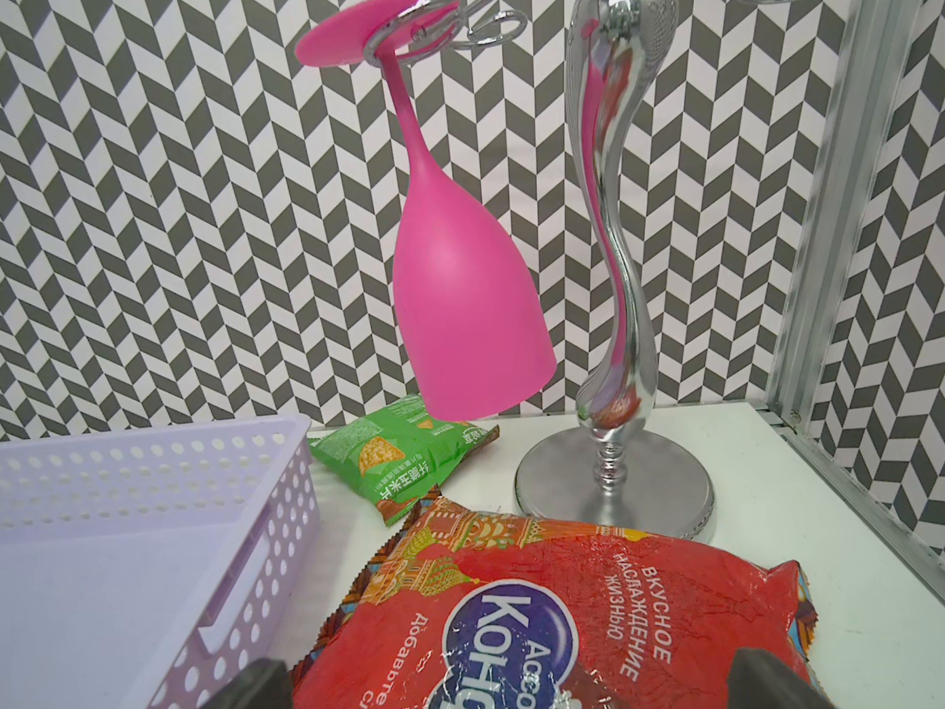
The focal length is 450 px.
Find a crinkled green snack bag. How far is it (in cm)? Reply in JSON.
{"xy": [394, 453], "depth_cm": 36.9}
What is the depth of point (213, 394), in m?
0.482
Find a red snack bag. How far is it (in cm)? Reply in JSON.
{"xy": [525, 663], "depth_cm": 19.4}
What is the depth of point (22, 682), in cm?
25.5
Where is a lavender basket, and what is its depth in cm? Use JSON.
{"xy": [36, 592], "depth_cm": 30.9}
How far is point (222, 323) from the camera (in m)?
0.449
